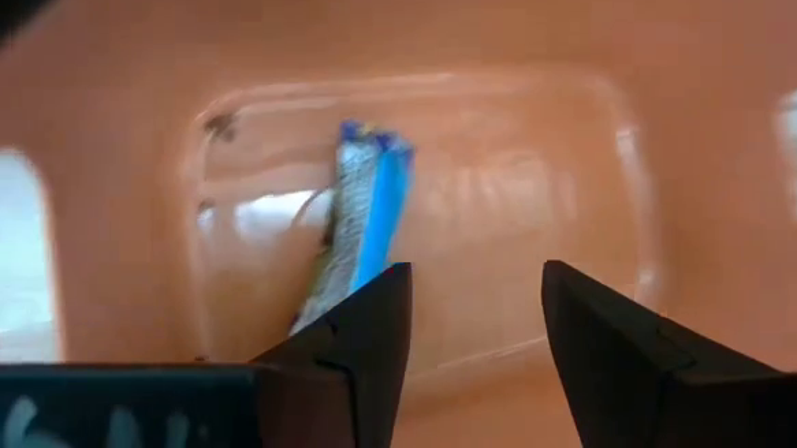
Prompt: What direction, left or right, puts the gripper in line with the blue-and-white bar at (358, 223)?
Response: left

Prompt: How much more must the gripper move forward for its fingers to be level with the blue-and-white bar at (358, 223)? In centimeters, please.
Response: roughly 8.2 cm

